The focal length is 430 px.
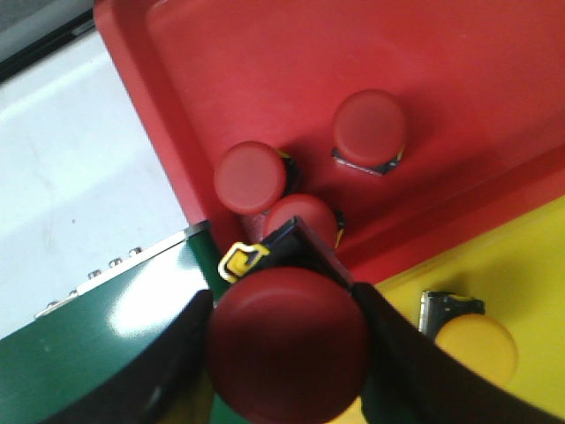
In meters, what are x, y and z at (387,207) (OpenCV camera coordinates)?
(0.071, 0.004, 0.287)

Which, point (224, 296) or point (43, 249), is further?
point (43, 249)

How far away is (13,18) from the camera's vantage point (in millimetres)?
267

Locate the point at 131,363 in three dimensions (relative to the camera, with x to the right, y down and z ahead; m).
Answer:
(-0.027, 0.029, 0.080)

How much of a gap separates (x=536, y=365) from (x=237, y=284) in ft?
0.864

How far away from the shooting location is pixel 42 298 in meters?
0.327

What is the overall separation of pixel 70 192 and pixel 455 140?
27.5 cm

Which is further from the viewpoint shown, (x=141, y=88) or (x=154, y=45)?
(x=154, y=45)

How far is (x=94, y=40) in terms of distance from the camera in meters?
0.325

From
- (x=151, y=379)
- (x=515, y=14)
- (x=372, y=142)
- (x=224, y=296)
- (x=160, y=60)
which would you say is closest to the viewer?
(x=151, y=379)

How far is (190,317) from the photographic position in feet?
0.312

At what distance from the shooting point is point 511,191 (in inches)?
9.96

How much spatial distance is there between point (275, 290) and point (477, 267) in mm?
231

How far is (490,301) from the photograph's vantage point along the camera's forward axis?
0.923 ft

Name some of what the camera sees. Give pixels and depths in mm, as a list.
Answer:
- yellow tray [530, 265]: 278 mm
- red button [289, 342]: 90 mm
- red tray [494, 52]: 282 mm

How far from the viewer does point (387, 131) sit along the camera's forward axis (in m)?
0.216

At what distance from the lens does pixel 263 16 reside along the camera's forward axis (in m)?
0.306

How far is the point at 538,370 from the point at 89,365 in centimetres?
27.2
